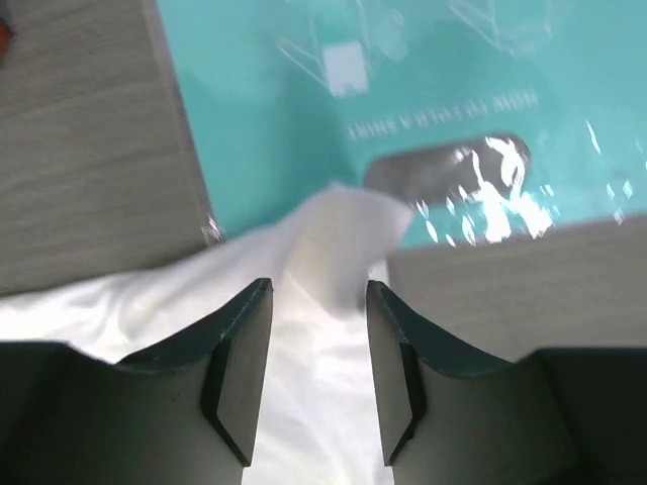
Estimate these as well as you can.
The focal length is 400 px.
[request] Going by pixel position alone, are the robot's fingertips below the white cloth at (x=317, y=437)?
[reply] No.
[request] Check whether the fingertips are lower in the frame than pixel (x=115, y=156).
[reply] Yes.
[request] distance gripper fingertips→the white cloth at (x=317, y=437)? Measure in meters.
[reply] Around 0.148 m to the white cloth.
